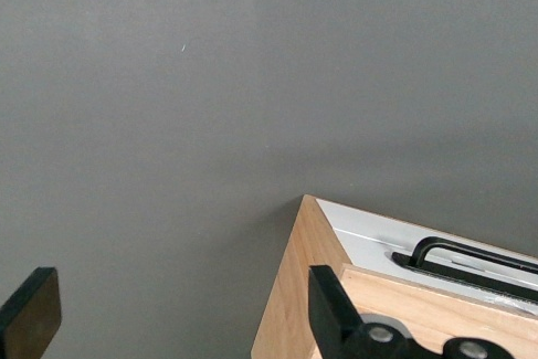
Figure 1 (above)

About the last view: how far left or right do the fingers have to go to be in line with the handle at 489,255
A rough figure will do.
Close to 285mm right.

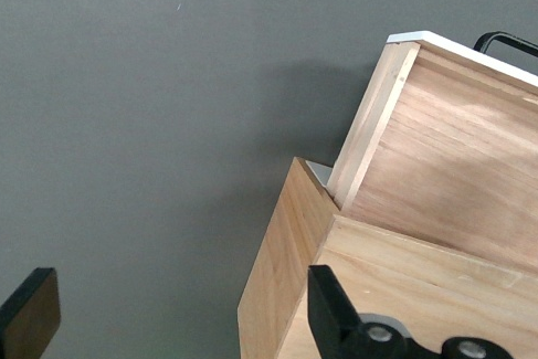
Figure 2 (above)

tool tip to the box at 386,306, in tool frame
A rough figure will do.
Should be 178mm right, 127mm down and 238mm forward.

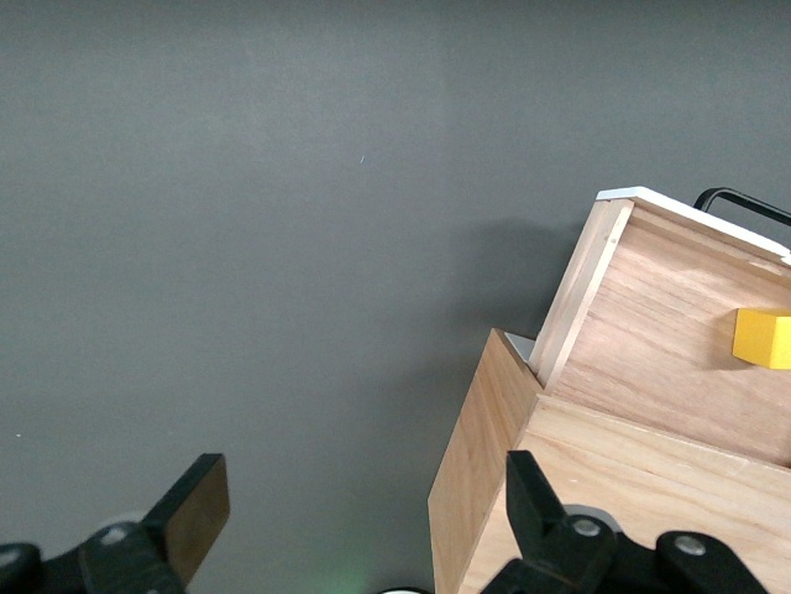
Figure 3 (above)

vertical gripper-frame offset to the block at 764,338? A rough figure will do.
Estimate: 5mm up.

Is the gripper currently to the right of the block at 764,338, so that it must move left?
No

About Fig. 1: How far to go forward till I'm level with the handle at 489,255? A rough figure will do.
It's 250mm.

